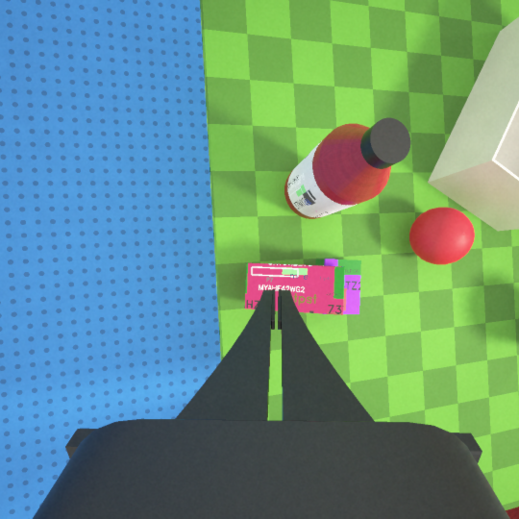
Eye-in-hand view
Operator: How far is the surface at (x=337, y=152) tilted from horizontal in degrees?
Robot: 59
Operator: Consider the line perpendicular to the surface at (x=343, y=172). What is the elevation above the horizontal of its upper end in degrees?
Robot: 31
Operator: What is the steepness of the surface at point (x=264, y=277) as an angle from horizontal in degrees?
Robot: 23
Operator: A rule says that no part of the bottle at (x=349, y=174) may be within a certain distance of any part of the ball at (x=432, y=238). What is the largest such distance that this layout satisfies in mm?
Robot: 90
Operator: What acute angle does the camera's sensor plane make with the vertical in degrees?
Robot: 80
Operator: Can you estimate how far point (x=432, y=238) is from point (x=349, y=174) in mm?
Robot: 160
